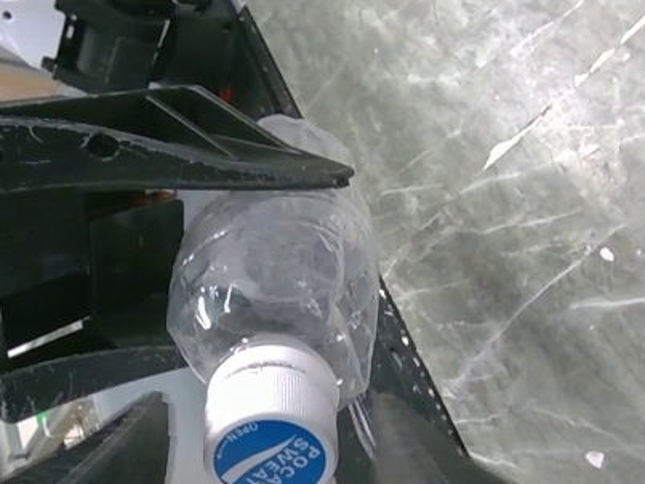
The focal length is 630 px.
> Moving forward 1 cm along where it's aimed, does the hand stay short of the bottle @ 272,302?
Yes
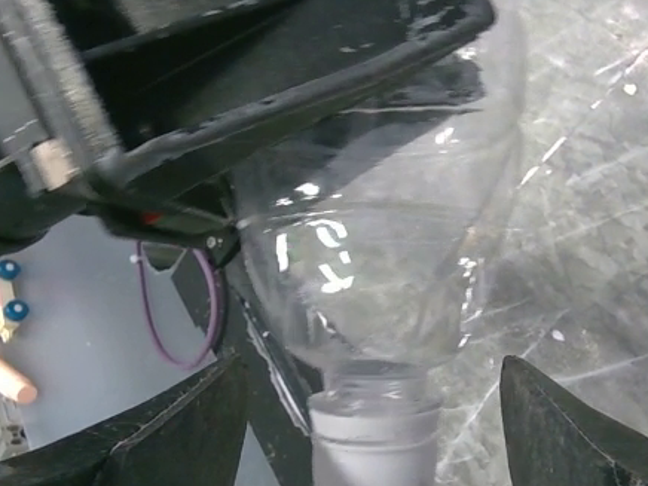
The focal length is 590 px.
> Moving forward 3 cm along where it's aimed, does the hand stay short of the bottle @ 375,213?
No
